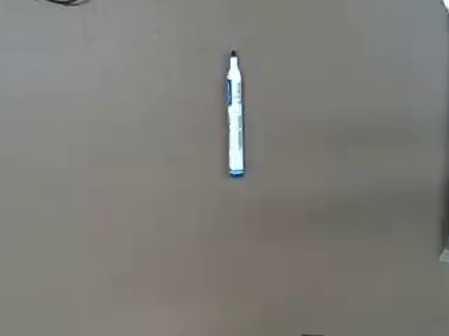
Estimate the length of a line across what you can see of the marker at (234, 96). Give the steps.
Actual span ≈ 13.8 cm
Endpoints: (234, 50), (236, 177)
Span in the image = sqrt((236 - 234)^2 + (177 - 50)^2) = 127 px
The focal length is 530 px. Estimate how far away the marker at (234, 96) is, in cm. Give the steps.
Depth = focal length * actual span / span in the image = 530 * 13.8 / 127 = 57.6 cm
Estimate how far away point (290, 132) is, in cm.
57.7
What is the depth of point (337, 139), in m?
0.575
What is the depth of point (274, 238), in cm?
59.7
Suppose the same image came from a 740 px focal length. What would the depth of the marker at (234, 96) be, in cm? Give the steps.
Depth = focal length * actual span / span in the image = 740 * 13.8 / 127 = 80.4 cm
